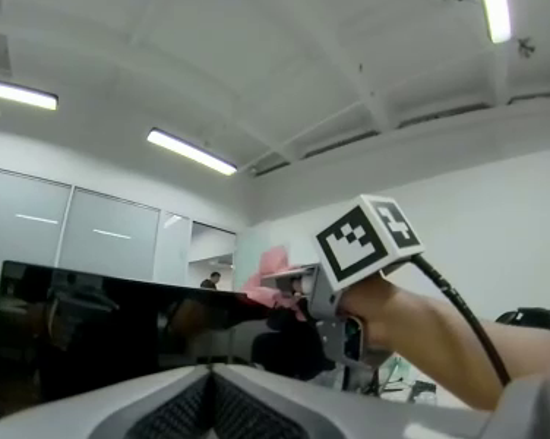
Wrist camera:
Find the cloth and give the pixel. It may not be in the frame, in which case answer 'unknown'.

(271,262)

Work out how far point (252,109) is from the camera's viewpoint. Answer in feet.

9.4 feet

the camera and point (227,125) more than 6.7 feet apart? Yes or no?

yes

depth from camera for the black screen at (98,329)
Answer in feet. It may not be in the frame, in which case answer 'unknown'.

0.4 feet

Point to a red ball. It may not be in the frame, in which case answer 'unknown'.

unknown

